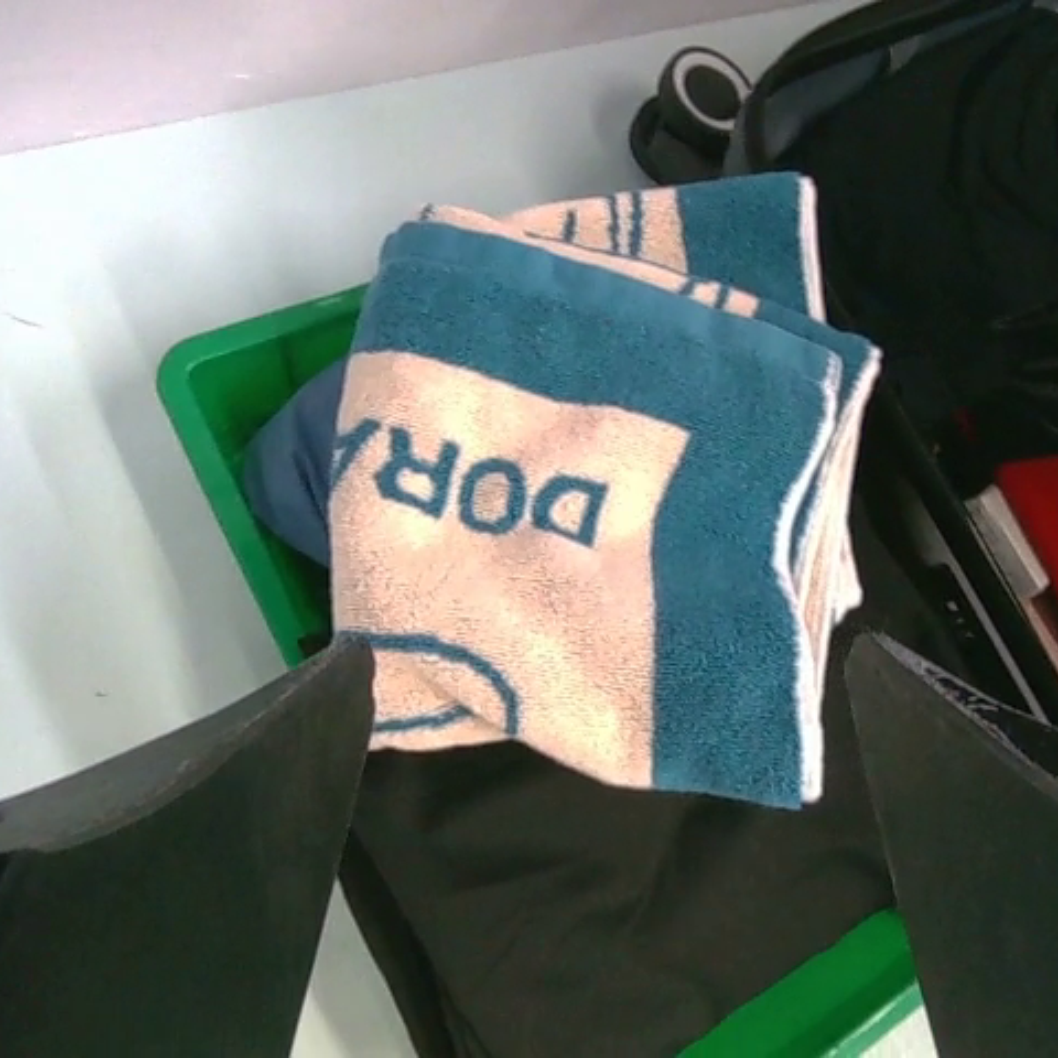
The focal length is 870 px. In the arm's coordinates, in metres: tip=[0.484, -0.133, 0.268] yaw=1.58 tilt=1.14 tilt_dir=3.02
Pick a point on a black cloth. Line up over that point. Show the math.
Black cloth: at (594, 920)
Where the gripper would land: (501, 683)
Error right in the image ≈ 0.044 m
Error up in the image ≈ -0.079 m
Image right, in the arm's axes = (cos(yaw), sin(yaw)) = (cos(1.58), sin(1.58)) = (-0.009, 1.000)
Image up, in the arm's axes = (-sin(yaw), cos(yaw)) = (-1.000, -0.009)
Move = error right * image right + error up * image up = 0.044 * (-0.009, 1.000) + (-0.079) * (-1.000, -0.009) = (0.079, 0.045) m
Goal = tip + move = (0.484, -0.133) + (0.079, 0.045) = (0.563, -0.088) m
Length of the move = sqrt(0.079^2 + 0.045^2) = 0.091 m
Lined up to begin with (within 0.02 m)? 0.091 >= 0.02, so no
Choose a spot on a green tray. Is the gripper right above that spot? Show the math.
Green tray: at (225, 380)
Where the gripper would land: (501, 683)
Error right in the image ≈ -0.099 m
Error up in the image ≈ 0.124 m
Image right, in the arm's axes = (cos(yaw), sin(yaw)) = (cos(1.58), sin(1.58)) = (-0.009, 1.000)
Image up, in the arm's axes = (-sin(yaw), cos(yaw)) = (-1.000, -0.009)
Move = error right * image right + error up * image up = -0.099 * (-0.009, 1.000) + 0.124 * (-1.000, -0.009) = (-0.123, -0.100) m
Goal = tip + move = (0.484, -0.133) + (-0.123, -0.100) = (0.361, -0.233) m
Length of the move = sqrt((-0.123)^2 + (-0.100)^2) = 0.159 m
Lined up (within 0.02 m)? 0.159 >= 0.02, so no
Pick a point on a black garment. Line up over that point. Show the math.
Black garment: at (990, 181)
Where the gripper would land: (501, 683)
Error right in the image ≈ 0.263 m
Error up in the image ≈ 0.269 m
Image right, in the arm's axes = (cos(yaw), sin(yaw)) = (cos(1.58), sin(1.58)) = (-0.009, 1.000)
Image up, in the arm's axes = (-sin(yaw), cos(yaw)) = (-1.000, -0.009)
Move = error right * image right + error up * image up = 0.263 * (-0.009, 1.000) + 0.269 * (-1.000, -0.009) = (-0.271, 0.261) m
Goal = tip + move = (0.484, -0.133) + (-0.271, 0.261) = (0.213, 0.128) m
Length of the move = sqrt((-0.271)^2 + 0.261^2) = 0.376 m
Lined up to begin with (within 0.02 m)? 0.376 >= 0.02, so no
